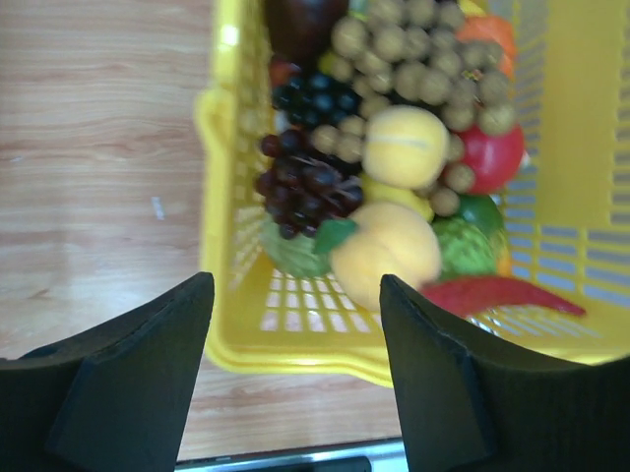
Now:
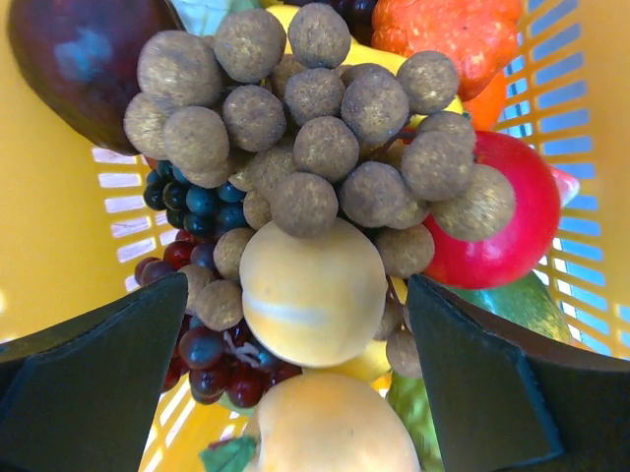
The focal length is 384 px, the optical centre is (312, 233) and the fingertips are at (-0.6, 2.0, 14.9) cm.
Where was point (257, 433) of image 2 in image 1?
[356, 221]
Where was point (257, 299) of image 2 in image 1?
[388, 134]
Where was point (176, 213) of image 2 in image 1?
[299, 110]
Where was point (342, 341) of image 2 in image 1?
[431, 165]
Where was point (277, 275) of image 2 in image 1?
[404, 122]
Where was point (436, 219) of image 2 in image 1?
[479, 120]
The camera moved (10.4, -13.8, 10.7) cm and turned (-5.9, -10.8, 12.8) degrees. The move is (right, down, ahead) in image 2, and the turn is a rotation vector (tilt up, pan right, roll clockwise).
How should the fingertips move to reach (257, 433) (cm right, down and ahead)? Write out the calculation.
Match in image 1: (356, 221)
Lens distortion: small
Without the rotation = (356, 221) rotated by (5.9, 10.8, -12.8) degrees = (424, 162)
Shift in y = 162 - 433 = -271 px
Pixels from centre = 162 - 233 = -71 px
Depth = (focal length * move down - pixels from centre * move ahead) / shift = (384 * (-13.8) - (-71) * 10.7) / (-271) = (-5299.2 - (-759.7)) / (-271) = -4539.5 / (-271) = 16.8 cm
Right of the camera = (x - centre x) * depth / focal length = (257 - 312) * 16.8 / 384 = -2.4 cm
Down from the camera = (y - centre y) * depth / focal length = (433 - 233) * 16.8 / 384 = 8.8 cm
Offset = (right, down, depth) - fingertips = (-2.4, 8.8, 16.8) - (-0.6, 2.0, 14.9) = (-1.8, 6.8, 1.9) cm
Would closing now pinch that exact spot? no
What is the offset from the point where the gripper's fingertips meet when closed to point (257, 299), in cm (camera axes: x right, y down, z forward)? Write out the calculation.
Match in image 1: (388, 134)
Lens distortion: small
Without the rotation = (388, 134) rotated by (5.9, 10.8, -12.8) degrees = (439, 60)
Shift in y = 60 - 299 = -239 px
Pixels from centre = 60 - 233 = -173 px
Depth = (focal length * move down - pixels from centre * move ahead) / shift = (384 * (-13.8) - (-173) * 10.7) / (-239) = (-5299.2 - (-1851.1)) / (-239) = -3448.1 / (-239) = 14.4 cm
Right of the camera = (x - centre x) * depth / focal length = (257 - 312) * 14.4 / 384 = -2.1 cm
Down from the camera = (y - centre y) * depth / focal length = (299 - 233) * 14.4 / 384 = 2.5 cm
Offset = (right, down, depth) - fingertips = (-2.1, 2.5, 14.4) - (-0.6, 2.0, 14.9) = (-1.5, 0.5, -0.5) cm
Would closing now pinch that exact spot? yes
